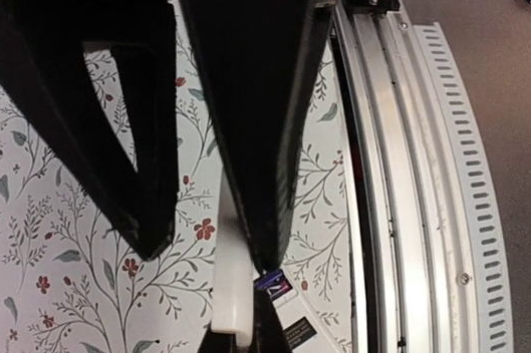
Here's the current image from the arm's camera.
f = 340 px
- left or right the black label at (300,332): Right
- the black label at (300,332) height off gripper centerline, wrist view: 5.6 in down
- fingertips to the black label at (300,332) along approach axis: 2.9 in
